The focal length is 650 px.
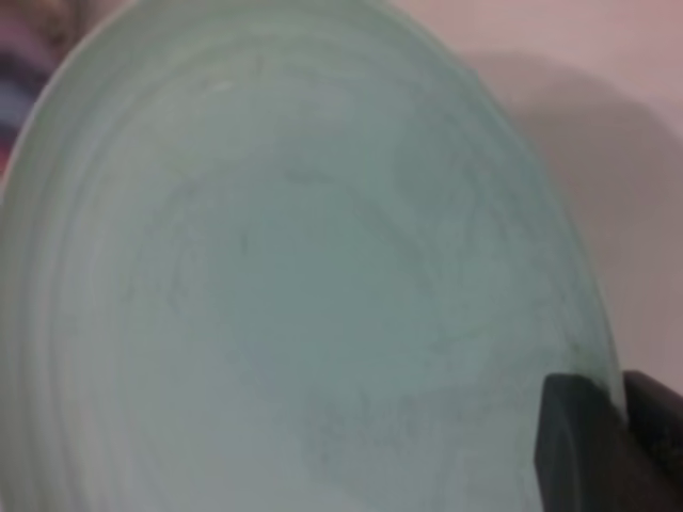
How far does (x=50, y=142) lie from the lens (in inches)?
7.89

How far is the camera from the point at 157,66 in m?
0.18

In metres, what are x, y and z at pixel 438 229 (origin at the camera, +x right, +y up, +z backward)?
(0.023, 0.007, -0.146)

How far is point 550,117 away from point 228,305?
11.8cm

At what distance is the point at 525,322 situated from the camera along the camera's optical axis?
0.14m

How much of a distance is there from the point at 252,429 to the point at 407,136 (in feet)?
0.28

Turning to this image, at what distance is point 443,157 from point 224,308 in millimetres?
72

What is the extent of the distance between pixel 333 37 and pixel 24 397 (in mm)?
151

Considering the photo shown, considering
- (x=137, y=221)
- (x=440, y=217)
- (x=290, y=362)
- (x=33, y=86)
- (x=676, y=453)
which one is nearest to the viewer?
(x=676, y=453)

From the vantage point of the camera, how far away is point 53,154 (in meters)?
0.20

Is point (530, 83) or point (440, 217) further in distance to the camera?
point (530, 83)

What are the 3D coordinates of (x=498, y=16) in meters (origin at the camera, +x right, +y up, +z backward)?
(0.055, 0.082, -0.220)

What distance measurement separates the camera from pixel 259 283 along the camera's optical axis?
170mm

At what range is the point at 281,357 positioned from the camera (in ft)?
0.55

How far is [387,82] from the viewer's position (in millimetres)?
151

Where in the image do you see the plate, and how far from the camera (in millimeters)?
(299, 277), 164 millimeters

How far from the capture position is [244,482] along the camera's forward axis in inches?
6.87
